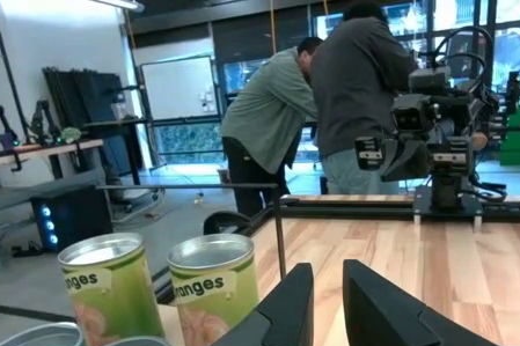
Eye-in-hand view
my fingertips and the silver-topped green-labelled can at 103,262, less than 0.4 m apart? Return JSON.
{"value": true}
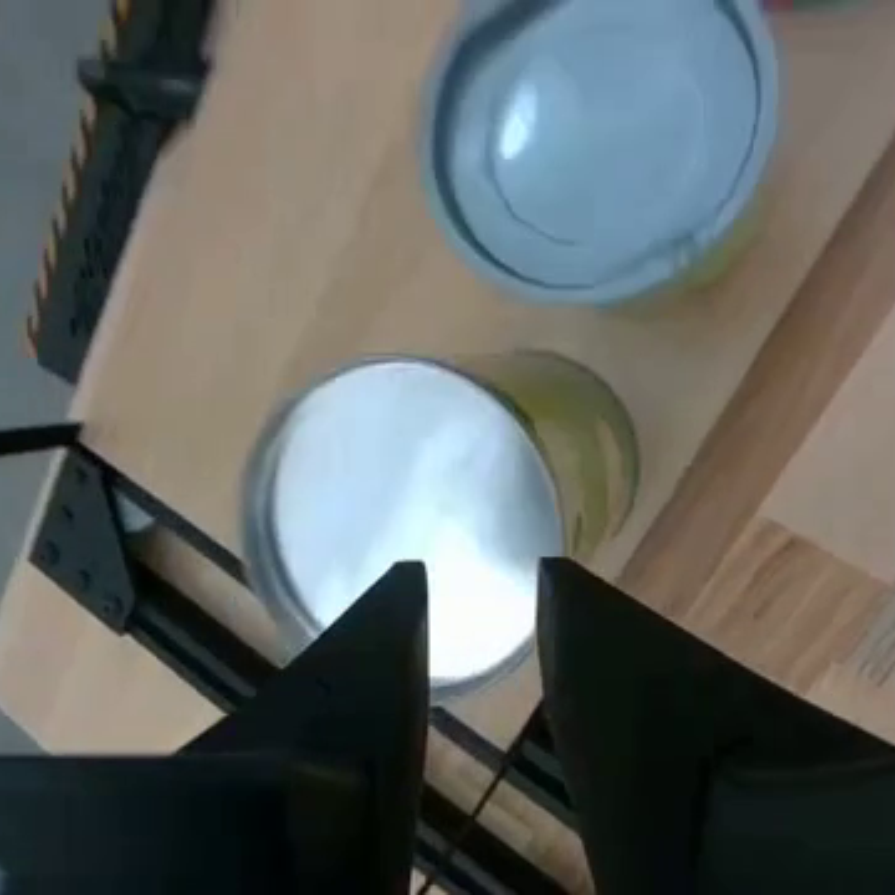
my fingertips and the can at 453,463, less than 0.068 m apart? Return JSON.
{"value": true}
